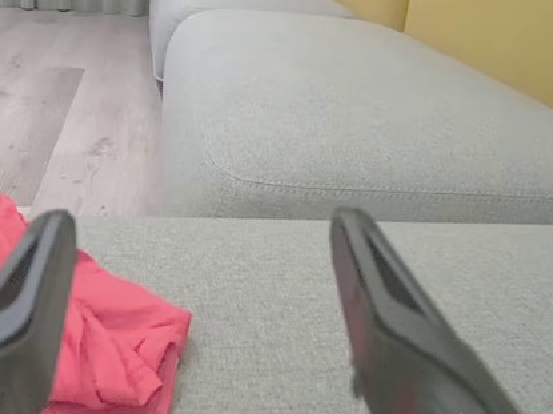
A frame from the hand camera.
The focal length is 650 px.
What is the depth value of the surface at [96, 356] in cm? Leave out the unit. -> 25.2
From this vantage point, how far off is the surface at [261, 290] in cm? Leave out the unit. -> 36.1
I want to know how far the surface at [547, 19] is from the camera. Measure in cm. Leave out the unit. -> 113.3
